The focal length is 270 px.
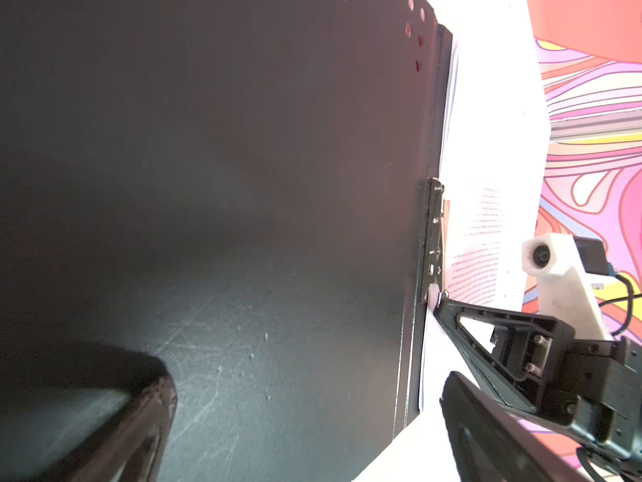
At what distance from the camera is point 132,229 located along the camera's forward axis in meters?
0.083

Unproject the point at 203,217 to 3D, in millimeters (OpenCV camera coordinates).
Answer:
(-44, -8, 97)

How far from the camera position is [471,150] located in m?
0.294

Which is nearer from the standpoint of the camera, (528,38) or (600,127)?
(528,38)

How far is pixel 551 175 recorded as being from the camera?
664 millimetres

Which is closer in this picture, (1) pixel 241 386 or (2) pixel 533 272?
(1) pixel 241 386

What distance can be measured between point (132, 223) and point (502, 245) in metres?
0.482

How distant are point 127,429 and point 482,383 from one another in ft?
0.820

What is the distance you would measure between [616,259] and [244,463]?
76.4 centimetres

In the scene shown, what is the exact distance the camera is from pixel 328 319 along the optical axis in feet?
0.502

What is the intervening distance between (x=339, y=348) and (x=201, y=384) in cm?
8.3

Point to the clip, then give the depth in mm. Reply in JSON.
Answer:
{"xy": [434, 238], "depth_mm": 243}

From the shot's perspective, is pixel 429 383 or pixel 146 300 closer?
pixel 146 300

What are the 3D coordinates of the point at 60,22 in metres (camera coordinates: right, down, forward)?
(-0.068, -0.053, 0.065)

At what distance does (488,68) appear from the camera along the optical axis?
0.307 metres

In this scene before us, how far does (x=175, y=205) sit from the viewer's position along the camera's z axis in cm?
9.0

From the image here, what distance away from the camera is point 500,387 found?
21.1 cm

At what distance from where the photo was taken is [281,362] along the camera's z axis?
13.3cm
